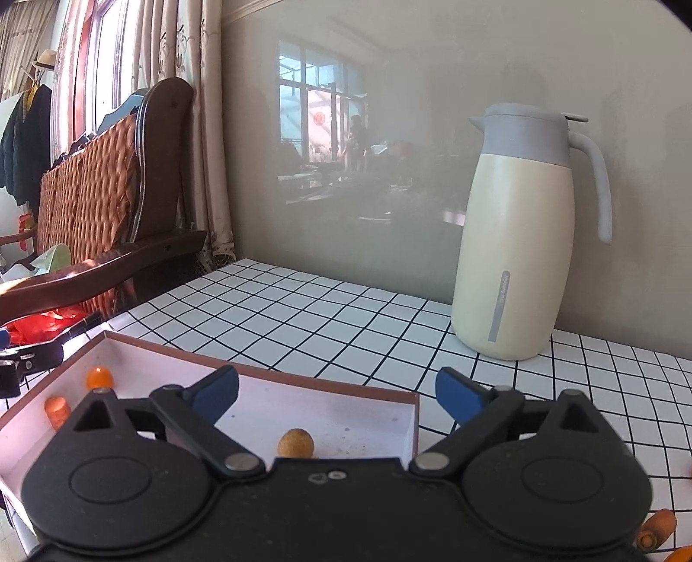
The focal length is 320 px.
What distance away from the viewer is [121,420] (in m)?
0.063

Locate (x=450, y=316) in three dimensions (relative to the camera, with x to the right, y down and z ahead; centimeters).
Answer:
(15.0, 3.0, 41.5)

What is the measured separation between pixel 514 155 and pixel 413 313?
9.53 inches

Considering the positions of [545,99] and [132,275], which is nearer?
[545,99]

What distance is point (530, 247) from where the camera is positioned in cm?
26.9

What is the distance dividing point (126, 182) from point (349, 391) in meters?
0.583

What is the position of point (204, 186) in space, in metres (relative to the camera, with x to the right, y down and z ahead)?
(-0.281, -0.227, 0.614)

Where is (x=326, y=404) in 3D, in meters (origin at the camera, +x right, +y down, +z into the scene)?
(-0.009, 0.086, 0.241)

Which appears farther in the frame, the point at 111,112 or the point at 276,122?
the point at 111,112

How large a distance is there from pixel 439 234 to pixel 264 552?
0.463m

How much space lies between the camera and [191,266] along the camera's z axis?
0.634 meters

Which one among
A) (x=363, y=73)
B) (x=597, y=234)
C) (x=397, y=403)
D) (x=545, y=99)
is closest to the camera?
(x=397, y=403)

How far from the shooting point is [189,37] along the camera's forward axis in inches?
18.56

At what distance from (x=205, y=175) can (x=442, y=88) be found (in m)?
0.485

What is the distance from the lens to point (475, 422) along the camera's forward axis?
0.231 ft

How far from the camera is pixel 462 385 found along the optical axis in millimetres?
109

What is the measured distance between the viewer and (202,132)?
56.5 cm

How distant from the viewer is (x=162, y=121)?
49.8 cm

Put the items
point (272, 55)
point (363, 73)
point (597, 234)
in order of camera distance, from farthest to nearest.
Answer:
point (272, 55), point (363, 73), point (597, 234)

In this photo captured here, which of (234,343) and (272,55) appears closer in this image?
(234,343)

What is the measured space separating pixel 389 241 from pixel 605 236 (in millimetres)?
321

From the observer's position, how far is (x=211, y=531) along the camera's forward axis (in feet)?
0.123

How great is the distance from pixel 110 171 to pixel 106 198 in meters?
0.061
